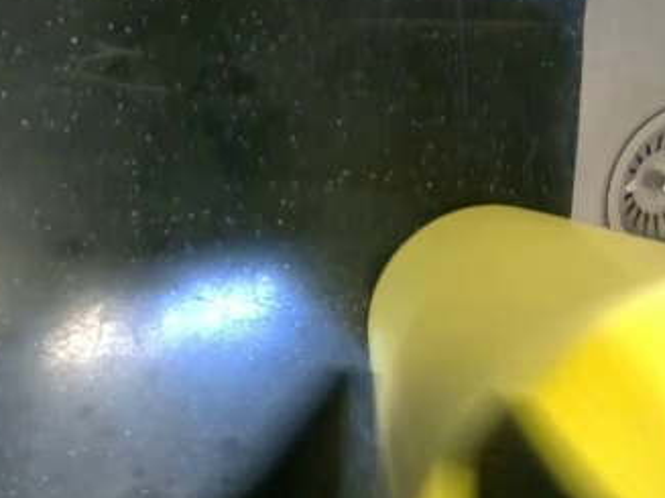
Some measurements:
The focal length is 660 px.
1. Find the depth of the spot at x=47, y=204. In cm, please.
13.1
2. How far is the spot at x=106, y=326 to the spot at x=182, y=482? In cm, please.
4.1
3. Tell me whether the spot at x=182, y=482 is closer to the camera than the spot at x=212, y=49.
No
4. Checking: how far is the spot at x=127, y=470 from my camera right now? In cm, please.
14.9
